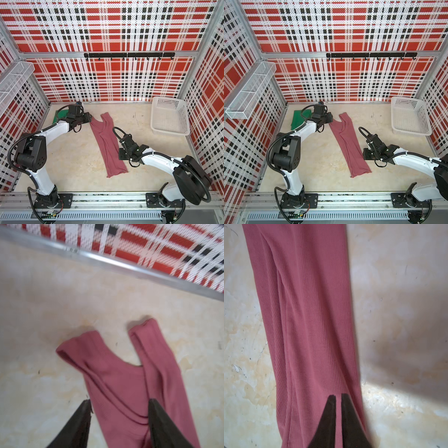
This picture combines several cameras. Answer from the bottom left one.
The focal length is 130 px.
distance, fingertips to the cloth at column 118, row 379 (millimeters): 130
